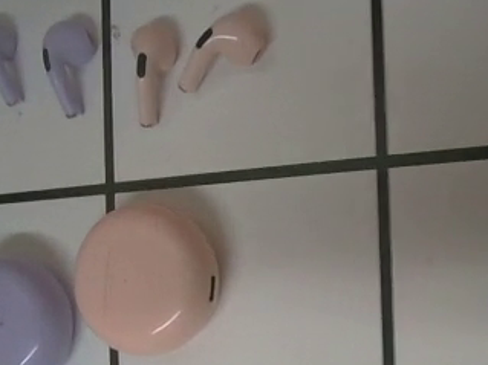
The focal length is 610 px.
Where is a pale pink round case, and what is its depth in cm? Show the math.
Location: (144, 264)
Edges: (147, 203), (147, 353)
Size in pixels = 353 − 203 = 150 px
Physical size ≈ 4.8 cm
Distance from the camera = focal length × physical size ÷ size in pixels = 610 × 4.8 ÷ 150 = 19.5 cm
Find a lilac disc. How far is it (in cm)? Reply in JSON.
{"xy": [9, 316], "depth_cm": 20.6}
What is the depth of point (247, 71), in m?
0.20
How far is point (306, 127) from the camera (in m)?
0.19
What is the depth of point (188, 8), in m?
0.20
